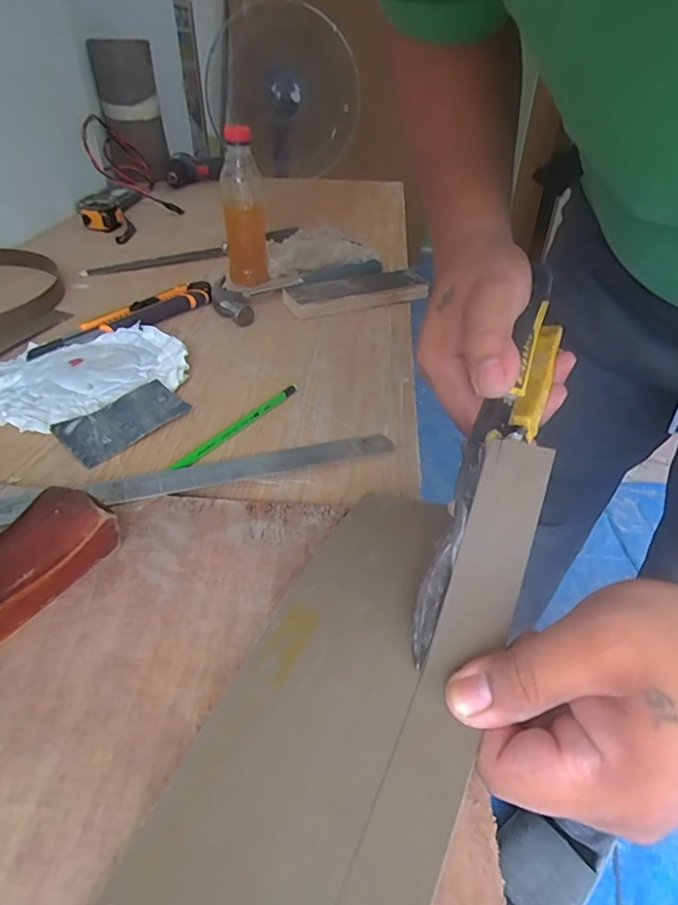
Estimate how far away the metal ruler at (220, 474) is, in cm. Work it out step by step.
Edges: (90, 495), (392, 442)
Real size ≈ 22.9 cm
Apparent size = sqrt((392 - 90)^2 + (495 - 442)^2) = 307 px
Focal length ≈ 510 px
Depth = focal length * real size / apparent size = 510 * 22.9 / 307 = 38.0 cm
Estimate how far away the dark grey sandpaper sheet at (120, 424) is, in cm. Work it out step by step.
Edges: (67, 449), (182, 399)
Real size ≈ 10.4 cm
Apparent size = sqrt((182 - 67)^2 + (449 - 399)^2) = 125 px
Depth = focal length * real size / apparent size = 510 * 10.4 / 125 = 42.4 cm
